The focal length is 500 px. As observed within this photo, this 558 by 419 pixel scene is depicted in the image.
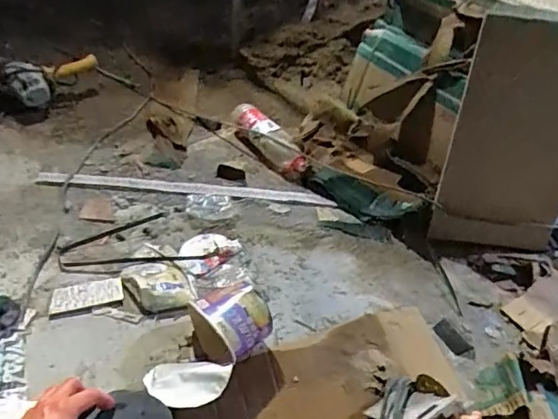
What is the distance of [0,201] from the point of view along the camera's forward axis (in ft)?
4.100

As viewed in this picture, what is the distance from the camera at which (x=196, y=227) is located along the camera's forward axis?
3.958 feet

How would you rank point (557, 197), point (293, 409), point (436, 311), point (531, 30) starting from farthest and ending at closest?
point (557, 197), point (436, 311), point (531, 30), point (293, 409)

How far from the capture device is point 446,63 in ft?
4.217

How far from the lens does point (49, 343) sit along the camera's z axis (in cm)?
94.2

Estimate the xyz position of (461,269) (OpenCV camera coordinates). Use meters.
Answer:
(0.428, 0.141, 1.161)

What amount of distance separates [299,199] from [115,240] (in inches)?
18.46

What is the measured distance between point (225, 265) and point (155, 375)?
1.022ft

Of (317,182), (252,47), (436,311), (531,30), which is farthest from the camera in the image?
(252,47)

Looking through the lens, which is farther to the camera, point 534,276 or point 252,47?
point 252,47

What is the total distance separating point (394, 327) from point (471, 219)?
0.399 m

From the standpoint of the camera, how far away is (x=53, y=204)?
123.8 centimetres

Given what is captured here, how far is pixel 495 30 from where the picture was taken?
96.8cm

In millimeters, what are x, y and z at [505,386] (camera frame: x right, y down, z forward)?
(414, 323, 904)

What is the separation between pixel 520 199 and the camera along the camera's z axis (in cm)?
121.5

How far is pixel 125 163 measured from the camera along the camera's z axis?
1.397m

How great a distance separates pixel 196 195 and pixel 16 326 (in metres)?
0.508

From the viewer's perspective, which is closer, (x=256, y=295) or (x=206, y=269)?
(x=256, y=295)

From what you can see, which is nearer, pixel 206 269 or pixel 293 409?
pixel 293 409

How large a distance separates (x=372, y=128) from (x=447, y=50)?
292 mm

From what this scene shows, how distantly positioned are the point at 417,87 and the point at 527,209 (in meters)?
0.422

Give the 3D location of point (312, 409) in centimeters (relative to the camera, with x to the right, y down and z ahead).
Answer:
(5.8, 34.8, 86.8)

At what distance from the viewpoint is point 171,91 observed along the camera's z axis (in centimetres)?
166.0
